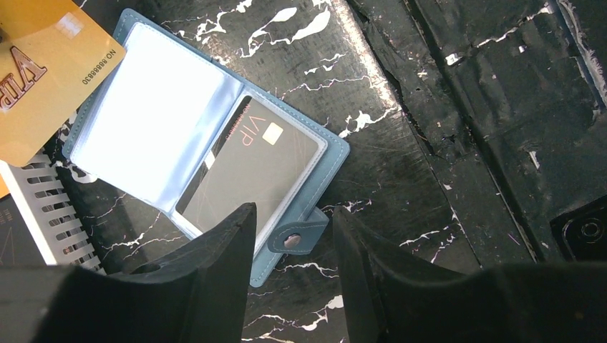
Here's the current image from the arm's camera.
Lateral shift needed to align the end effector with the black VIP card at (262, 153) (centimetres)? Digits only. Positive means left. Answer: +1.8
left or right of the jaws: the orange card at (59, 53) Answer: left
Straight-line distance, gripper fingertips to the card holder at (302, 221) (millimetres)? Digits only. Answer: 34
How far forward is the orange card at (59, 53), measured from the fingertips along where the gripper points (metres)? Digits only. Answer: 0.067
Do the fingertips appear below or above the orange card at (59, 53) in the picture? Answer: below
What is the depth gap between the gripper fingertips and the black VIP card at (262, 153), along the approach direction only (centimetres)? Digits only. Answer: 4.4
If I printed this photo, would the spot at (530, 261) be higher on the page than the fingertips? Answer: no
